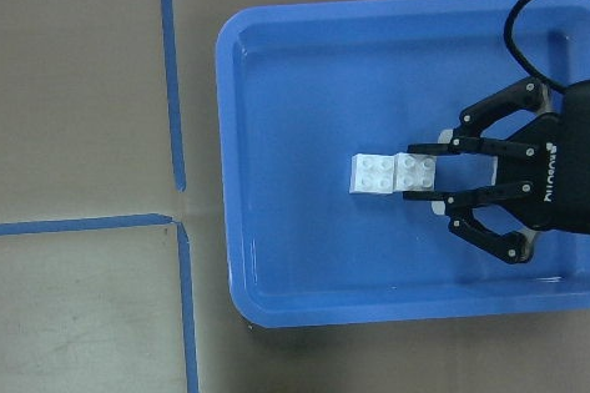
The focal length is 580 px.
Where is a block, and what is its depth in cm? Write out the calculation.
Pixel: (372, 171)
Opposite edges: (352, 173), (394, 175)
Size in the image = √((394 - 352)² + (175 - 173)²) = 42 px
Real size ≈ 3.5 cm
Depth = focal length · real size / size in the image = 580 · 3.5 / 42 = 48.3 cm
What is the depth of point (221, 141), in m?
0.477
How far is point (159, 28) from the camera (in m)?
0.506
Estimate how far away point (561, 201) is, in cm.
35.7
